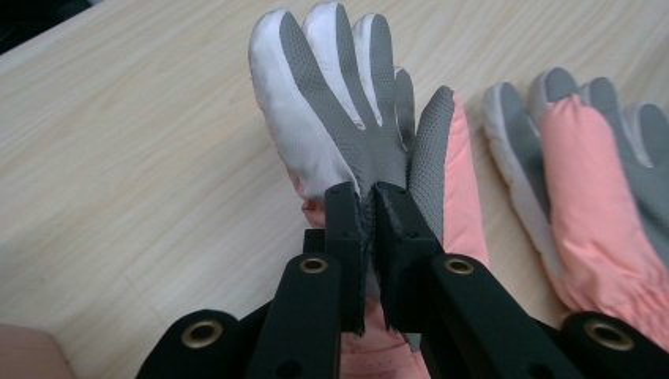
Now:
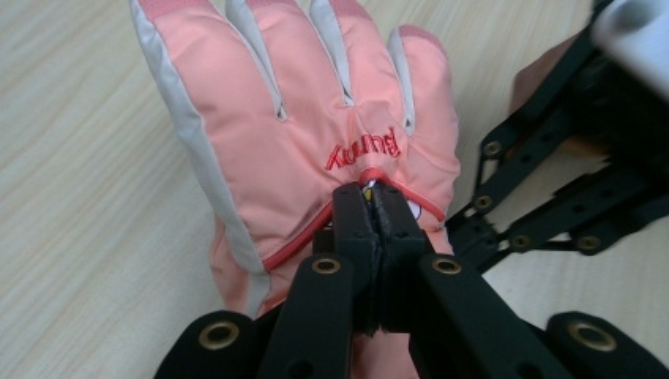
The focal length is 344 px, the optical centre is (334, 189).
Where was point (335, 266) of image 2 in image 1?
on the gripper
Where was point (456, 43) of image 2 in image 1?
out of view
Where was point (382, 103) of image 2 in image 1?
out of view
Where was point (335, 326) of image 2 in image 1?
on the gripper
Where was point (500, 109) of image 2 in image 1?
out of view
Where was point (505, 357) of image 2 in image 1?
on the gripper
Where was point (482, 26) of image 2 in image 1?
out of view
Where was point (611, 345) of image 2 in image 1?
on the gripper
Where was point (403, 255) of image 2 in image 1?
on the gripper
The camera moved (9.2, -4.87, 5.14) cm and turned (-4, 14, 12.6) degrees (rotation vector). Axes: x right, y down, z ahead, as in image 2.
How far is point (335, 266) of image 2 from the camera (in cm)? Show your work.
Match in image 1: it moves with the camera, so can't triangulate
Depth by eye ≈ 7.0 cm
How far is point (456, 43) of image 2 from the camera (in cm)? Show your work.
Match in image 1: out of view, so can't triangulate
Depth by eye ≈ 25.5 cm
